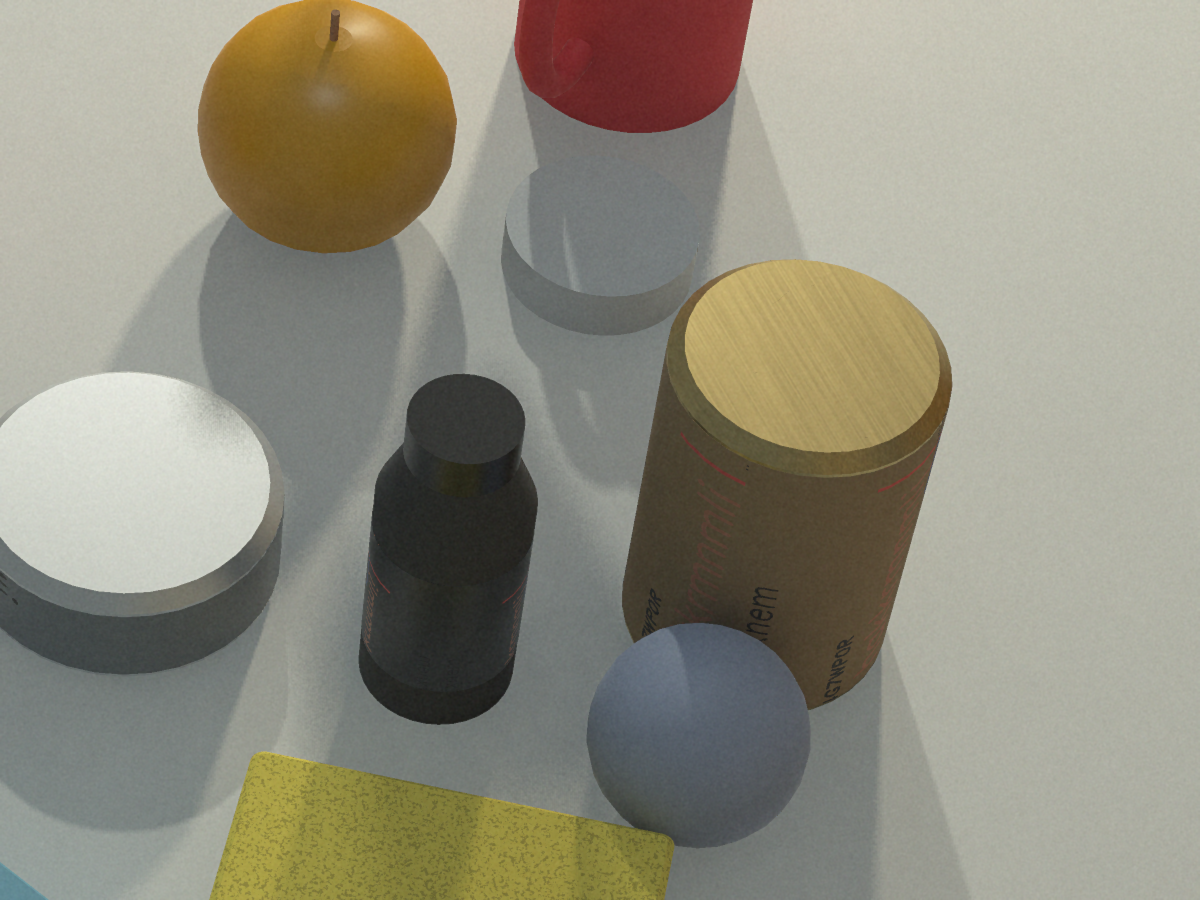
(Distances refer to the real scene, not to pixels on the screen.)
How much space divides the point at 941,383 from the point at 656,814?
132mm

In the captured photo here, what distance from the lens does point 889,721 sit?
38.56 inches

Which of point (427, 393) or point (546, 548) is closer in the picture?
point (427, 393)

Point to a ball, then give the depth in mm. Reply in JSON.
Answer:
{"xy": [699, 734], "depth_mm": 904}

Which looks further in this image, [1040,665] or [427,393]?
[1040,665]

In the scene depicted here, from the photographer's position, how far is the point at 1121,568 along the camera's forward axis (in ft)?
3.360

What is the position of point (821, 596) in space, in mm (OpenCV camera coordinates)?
(58, 38, 933)

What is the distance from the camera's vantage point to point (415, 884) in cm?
89.8

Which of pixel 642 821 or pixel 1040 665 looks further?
pixel 1040 665

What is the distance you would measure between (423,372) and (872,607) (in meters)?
0.167

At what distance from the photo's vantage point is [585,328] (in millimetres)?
1058

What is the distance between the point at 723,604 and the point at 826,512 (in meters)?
0.048

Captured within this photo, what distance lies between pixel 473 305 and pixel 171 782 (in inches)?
7.63

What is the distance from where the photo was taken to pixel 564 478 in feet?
3.356

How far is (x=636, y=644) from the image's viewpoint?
929 millimetres

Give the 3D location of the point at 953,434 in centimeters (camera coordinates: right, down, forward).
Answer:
(10.4, -0.5, 105.0)

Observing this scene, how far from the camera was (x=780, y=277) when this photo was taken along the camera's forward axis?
0.931m

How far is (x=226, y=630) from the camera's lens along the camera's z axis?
96.0 centimetres
